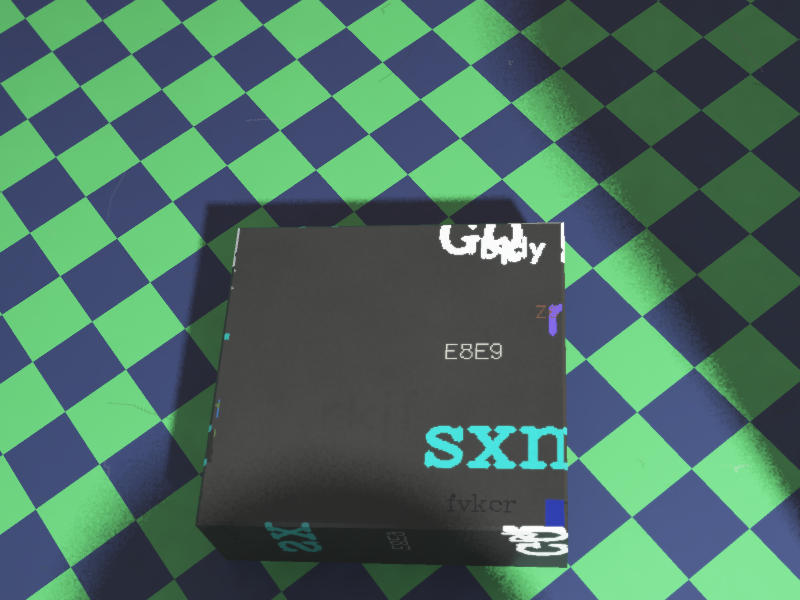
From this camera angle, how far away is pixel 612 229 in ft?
1.020

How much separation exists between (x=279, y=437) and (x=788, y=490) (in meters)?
0.120

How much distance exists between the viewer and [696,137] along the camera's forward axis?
0.322 meters

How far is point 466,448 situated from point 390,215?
0.090 metres

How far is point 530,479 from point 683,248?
9.0cm

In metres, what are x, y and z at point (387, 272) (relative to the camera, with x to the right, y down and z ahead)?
(-0.003, -0.007, 0.279)

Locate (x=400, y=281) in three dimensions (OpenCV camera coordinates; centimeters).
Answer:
(0.0, -0.4, 27.7)

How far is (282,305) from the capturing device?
10.94 inches

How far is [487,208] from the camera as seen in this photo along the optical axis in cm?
31.9

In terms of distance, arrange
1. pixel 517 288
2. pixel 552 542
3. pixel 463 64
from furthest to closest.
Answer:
pixel 463 64, pixel 517 288, pixel 552 542

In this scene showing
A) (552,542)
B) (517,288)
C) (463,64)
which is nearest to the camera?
(552,542)

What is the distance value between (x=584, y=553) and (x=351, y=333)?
0.247ft

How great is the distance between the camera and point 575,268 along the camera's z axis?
307mm

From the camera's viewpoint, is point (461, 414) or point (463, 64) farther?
point (463, 64)

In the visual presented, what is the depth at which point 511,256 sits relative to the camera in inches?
10.90

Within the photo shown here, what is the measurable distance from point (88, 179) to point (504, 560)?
169 millimetres

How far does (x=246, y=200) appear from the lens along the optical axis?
330mm

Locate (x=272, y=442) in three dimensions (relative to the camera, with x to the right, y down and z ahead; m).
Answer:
(-0.029, 0.032, 0.261)

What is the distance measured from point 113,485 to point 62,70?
0.143 meters

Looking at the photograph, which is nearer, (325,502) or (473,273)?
(325,502)

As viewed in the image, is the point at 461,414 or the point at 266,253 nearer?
the point at 461,414

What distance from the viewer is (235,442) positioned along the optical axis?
262 mm

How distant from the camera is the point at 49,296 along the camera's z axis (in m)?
0.323
